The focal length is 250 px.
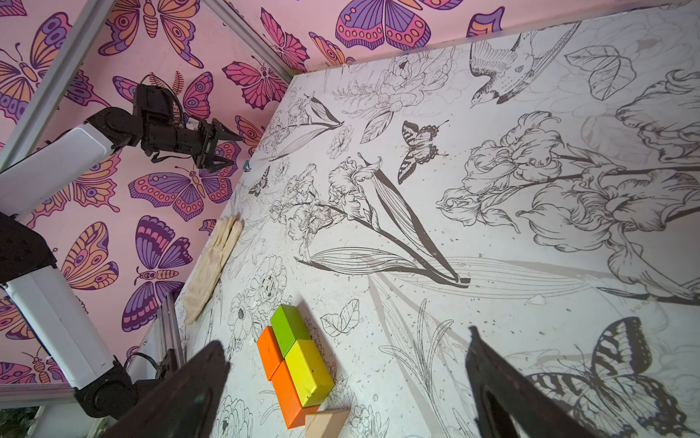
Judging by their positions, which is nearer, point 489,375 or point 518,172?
point 489,375

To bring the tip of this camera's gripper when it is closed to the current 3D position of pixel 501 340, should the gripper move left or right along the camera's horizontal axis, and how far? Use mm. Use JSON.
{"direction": "right", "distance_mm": 130}

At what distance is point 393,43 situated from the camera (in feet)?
1.483

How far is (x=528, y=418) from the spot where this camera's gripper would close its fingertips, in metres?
0.057

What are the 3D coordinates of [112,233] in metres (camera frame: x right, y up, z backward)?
(-0.595, -0.045, -0.634)

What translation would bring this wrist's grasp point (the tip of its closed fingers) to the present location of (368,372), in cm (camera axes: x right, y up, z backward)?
(2.7, -10.9, -17.1)

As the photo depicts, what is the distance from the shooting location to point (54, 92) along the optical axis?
1.606 ft

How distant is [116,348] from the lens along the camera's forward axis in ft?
2.338

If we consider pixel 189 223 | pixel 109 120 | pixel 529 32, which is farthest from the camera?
pixel 189 223

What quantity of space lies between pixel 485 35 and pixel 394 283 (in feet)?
1.101

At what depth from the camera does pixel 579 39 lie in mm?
247

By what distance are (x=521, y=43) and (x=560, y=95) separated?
0.295 ft

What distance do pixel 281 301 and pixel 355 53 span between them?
496 mm

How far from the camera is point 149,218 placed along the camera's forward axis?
2.208 ft

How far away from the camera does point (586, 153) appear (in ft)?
0.692

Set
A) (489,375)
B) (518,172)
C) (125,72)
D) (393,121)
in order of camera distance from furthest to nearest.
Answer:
(125,72), (393,121), (518,172), (489,375)

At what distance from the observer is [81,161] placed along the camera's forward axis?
0.430m

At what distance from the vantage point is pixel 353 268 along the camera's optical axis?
330 mm

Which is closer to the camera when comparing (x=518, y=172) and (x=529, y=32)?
(x=518, y=172)

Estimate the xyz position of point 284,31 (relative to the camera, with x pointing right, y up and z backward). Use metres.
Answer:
(-0.146, 0.421, -0.608)

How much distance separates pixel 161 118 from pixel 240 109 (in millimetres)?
243

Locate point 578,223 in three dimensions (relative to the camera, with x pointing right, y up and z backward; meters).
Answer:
(0.190, -0.007, -0.199)

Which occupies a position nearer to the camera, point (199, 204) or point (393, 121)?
point (393, 121)

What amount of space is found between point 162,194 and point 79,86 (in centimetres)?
26.3

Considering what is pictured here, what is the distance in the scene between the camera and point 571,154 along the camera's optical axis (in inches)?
8.58

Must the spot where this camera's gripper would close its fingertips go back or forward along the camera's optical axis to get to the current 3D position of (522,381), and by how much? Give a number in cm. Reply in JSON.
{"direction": "back", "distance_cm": 2.4}

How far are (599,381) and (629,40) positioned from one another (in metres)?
0.268
